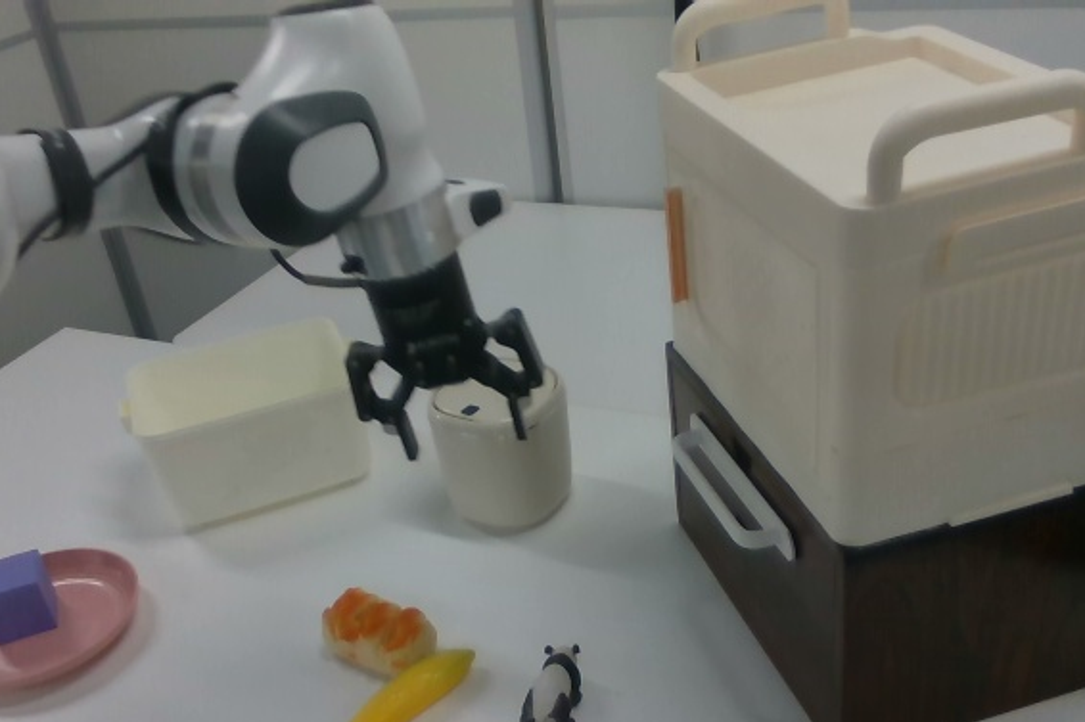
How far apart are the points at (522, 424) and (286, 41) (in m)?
0.34
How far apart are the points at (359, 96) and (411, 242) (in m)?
0.11
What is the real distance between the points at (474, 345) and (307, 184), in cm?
21.1
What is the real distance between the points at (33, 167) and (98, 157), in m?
0.05
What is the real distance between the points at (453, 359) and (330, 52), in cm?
24.2
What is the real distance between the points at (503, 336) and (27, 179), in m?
0.34
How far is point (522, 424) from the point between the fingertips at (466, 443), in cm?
5.1
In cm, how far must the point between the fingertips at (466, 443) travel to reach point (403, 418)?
5.5
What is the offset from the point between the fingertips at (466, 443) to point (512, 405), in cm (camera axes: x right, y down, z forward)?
3.7, -2.9, -3.4
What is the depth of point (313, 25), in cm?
72.8
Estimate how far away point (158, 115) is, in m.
0.76
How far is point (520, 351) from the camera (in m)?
0.88
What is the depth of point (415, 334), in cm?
84.6
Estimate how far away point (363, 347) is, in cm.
89.9
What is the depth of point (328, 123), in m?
0.71
